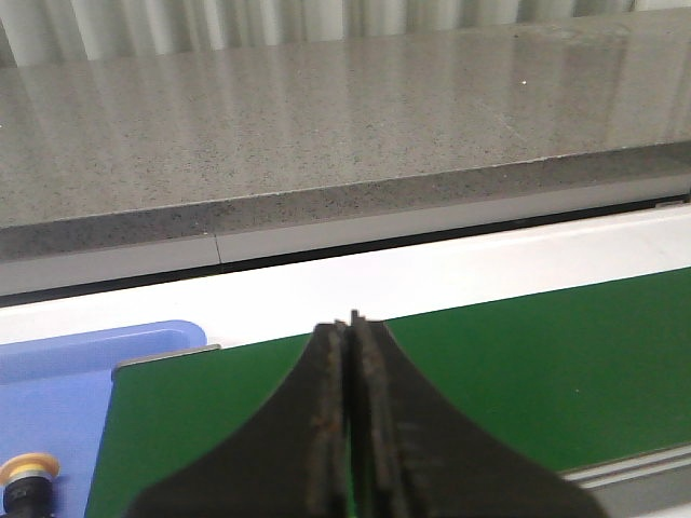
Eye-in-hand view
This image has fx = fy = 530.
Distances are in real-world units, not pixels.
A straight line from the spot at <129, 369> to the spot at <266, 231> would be twenty-three centimetres long.
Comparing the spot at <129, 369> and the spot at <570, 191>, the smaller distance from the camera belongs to the spot at <129, 369>.
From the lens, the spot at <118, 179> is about sixty centimetres away.
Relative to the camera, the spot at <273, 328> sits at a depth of fifty-three centimetres.
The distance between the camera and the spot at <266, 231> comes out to fifty-nine centimetres.
